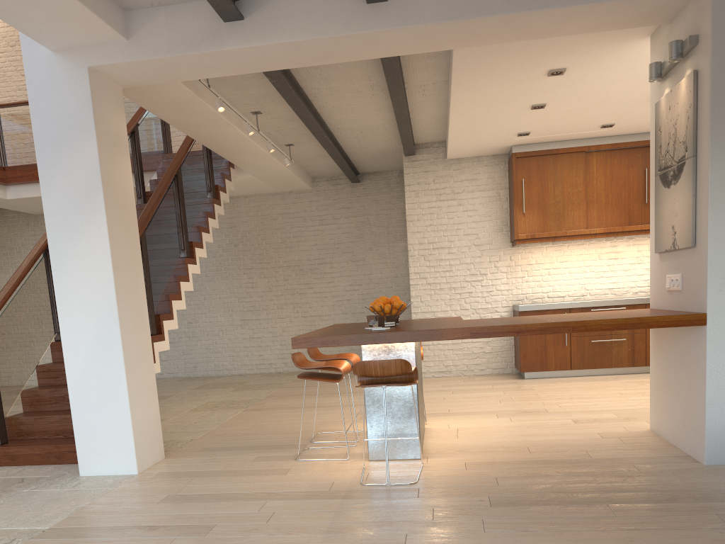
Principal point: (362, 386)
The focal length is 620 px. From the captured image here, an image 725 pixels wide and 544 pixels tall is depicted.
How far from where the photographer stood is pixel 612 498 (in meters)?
3.28

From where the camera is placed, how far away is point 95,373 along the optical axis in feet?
14.2

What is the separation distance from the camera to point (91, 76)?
13.3 ft

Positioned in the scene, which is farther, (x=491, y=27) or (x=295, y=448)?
(x=295, y=448)

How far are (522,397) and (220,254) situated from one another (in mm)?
5805

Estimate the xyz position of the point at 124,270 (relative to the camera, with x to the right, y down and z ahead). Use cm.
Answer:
(-168, -82, 435)

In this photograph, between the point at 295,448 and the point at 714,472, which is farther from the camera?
the point at 295,448

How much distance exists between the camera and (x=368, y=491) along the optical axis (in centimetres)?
366

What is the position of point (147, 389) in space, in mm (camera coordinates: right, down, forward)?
(-1605, 21, 4611)

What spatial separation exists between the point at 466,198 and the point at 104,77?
4864mm

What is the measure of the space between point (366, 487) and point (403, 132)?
180 inches

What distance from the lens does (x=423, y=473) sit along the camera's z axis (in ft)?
13.0

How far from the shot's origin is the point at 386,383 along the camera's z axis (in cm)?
379

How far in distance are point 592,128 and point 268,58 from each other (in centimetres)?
425

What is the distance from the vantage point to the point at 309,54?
4.07 metres

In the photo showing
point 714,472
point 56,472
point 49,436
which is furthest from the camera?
point 49,436

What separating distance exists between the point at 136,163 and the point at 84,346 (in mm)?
4088

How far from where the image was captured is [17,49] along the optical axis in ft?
32.6

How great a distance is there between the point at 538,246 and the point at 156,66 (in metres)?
5.29

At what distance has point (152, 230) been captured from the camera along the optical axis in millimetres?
5901

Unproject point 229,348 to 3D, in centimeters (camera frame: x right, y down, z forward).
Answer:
(-222, -64, 1025)

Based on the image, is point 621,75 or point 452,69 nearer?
point 452,69

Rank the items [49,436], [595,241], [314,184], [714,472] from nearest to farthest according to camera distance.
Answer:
[714,472]
[49,436]
[595,241]
[314,184]
